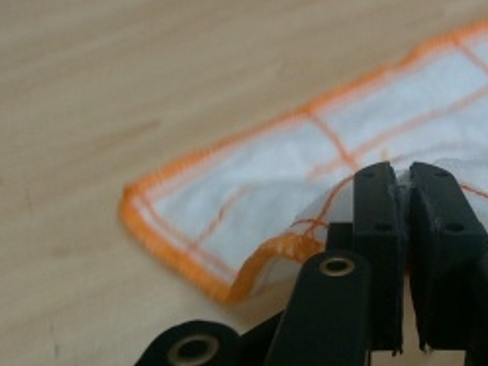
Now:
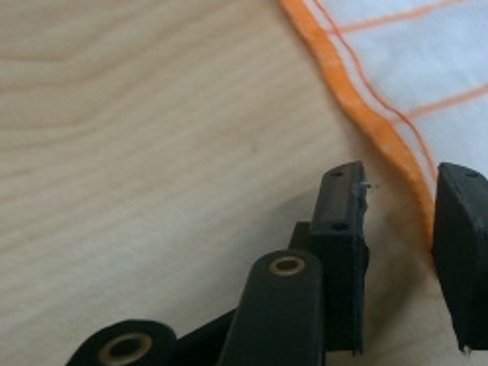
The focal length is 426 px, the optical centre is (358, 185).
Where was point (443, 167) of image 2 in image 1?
on the gripper
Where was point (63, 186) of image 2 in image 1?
out of view
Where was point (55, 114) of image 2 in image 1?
out of view
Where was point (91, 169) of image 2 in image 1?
out of view
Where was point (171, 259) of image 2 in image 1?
out of view
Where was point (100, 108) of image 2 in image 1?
out of view
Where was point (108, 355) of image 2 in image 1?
on the gripper
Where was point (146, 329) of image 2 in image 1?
on the gripper
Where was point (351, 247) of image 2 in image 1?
on the gripper
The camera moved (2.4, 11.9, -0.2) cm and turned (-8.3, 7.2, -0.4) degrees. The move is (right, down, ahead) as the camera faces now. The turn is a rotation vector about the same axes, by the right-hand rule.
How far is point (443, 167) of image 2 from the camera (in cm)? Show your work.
In image 1: it moves with the camera, so can't triangulate
Depth ≈ 9.8 cm
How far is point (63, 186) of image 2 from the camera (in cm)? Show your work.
In image 1: out of view, so can't triangulate
Depth ≈ 11.2 cm
